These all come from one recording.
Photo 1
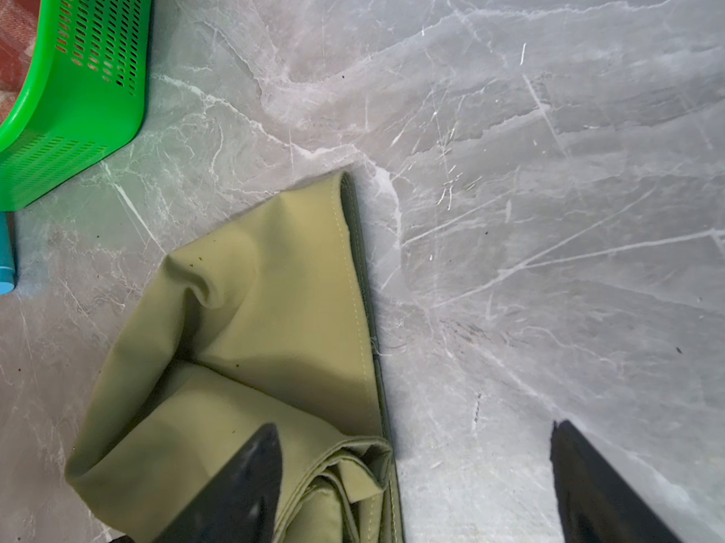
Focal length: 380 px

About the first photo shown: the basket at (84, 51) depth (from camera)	0.333 meters
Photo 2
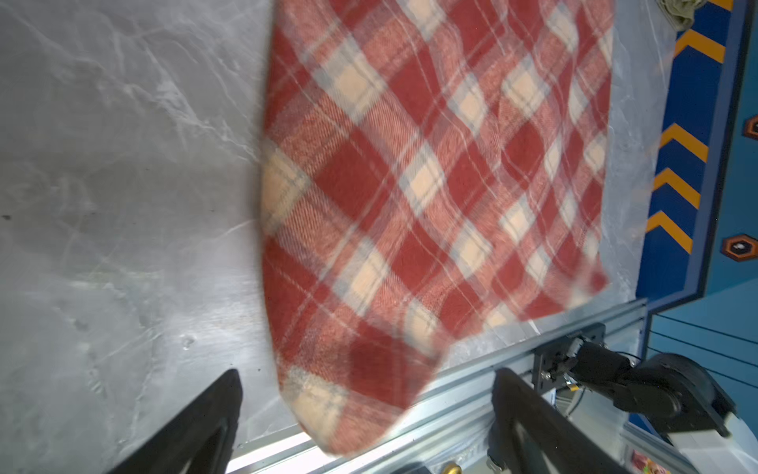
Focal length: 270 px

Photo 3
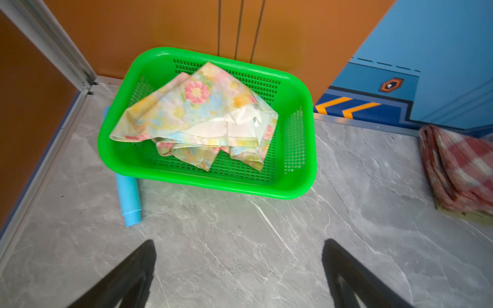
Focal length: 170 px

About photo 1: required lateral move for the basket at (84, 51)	left
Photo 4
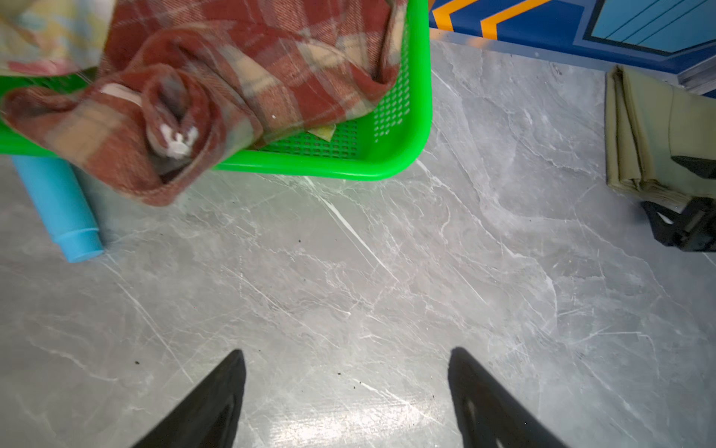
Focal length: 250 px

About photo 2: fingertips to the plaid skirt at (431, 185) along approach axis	0.173 meters
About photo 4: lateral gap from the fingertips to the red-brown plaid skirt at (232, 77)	0.096 meters left
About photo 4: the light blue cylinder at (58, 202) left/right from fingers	0.255 meters left
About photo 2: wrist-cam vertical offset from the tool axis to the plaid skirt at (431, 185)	0.015 meters up
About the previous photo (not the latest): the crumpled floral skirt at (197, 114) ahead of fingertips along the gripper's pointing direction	0.292 meters
